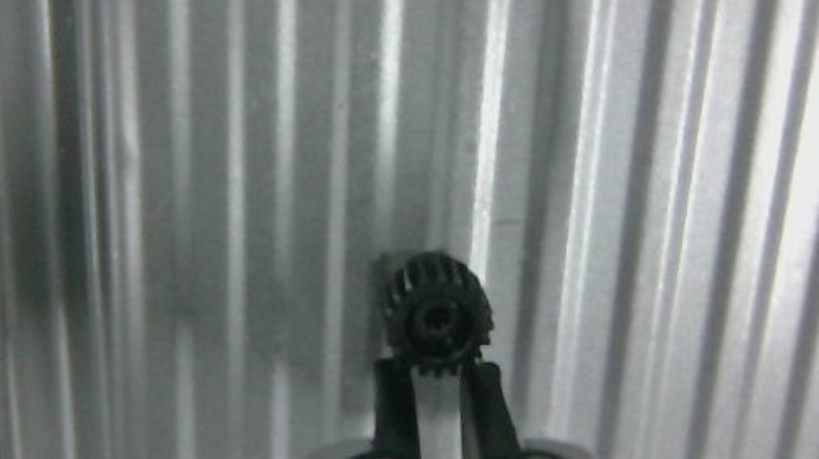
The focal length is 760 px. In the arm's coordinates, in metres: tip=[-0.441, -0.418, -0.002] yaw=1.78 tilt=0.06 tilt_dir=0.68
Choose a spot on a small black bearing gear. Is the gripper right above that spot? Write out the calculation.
Small black bearing gear: at (435, 303)
Where the gripper would land: (434, 406)
Error right in the image ~ 0.000 m
Error up in the image ~ 0.027 m
Image right, in the arm's axes = (cos(yaw), sin(yaw)) = (cos(1.78), sin(1.78)) = (-0.208, 0.978)
Image up, in the arm's axes = (-sin(yaw), cos(yaw)) = (-0.978, -0.208)
Move = error right * image right + error up * image up = 0.000 * (-0.208, 0.978) + 0.027 * (-0.978, -0.208) = (-0.026, -0.006) m
New position = tip + move = (-0.441, -0.418) + (-0.026, -0.006) = (-0.467, -0.424) m
Distance to move = sqrt((-0.026)**2 + (-0.006)**2) = 0.027 m
Lined up (within 0.02 m)? 0.027 >= 0.02, so no
